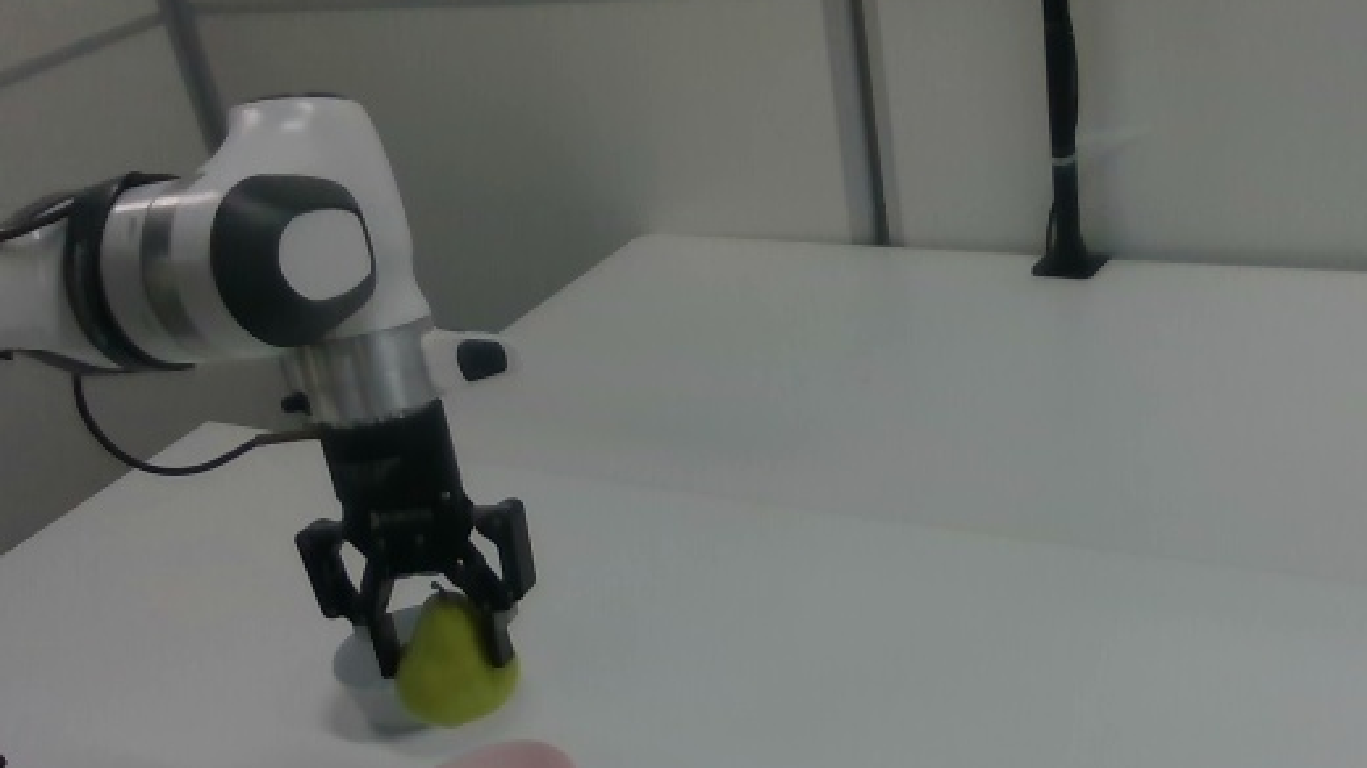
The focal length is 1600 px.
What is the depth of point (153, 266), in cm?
81.4
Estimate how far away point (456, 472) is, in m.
0.981
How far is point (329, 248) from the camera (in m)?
0.847
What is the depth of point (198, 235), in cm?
80.5
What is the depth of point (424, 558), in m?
0.990
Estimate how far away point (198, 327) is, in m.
0.824
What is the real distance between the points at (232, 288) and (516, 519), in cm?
23.6
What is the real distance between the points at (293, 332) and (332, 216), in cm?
6.6
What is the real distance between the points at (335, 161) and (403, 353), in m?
0.112
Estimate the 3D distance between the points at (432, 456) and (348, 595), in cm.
12.7
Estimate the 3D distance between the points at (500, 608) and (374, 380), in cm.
16.4
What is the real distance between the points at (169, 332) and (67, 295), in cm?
5.9
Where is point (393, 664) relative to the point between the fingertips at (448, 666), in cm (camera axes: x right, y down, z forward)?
-3.6, -0.2, 0.0
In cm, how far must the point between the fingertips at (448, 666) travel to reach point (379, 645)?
4.5
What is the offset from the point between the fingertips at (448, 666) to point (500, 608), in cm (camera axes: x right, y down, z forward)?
4.0, -3.8, -2.9
